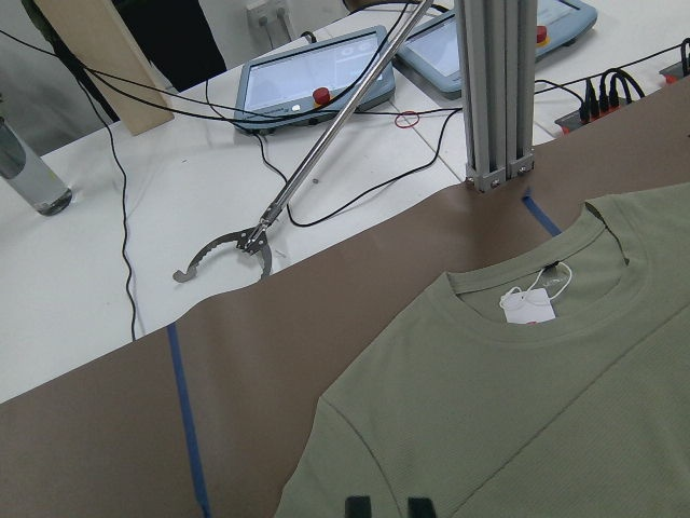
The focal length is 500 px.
- Taking the spot at pixel (x=636, y=433) as the closer one, how much farther is the spot at pixel (x=9, y=148), in cm? Round it.
- 46 centimeters
- Distance of the spot at pixel (x=439, y=439) from camera < 99 centimeters? Return a boolean.
- True
- How far does the camera sit from the spot at pixel (x=597, y=226), in cm? Round it.
- 48 centimeters
- Do you think the spot at pixel (x=199, y=312) or the spot at pixel (x=283, y=430) is closer to the camera?
- The spot at pixel (x=283, y=430)
- Estimate how far from the lens the spot at pixel (x=469, y=289) is. (Unit: cm) Round it.
- 48 centimeters
- Give an estimate of the distance between the spot at pixel (x=597, y=226) and the spot at pixel (x=283, y=430). (Unit: cm) Round it.
- 35 centimeters
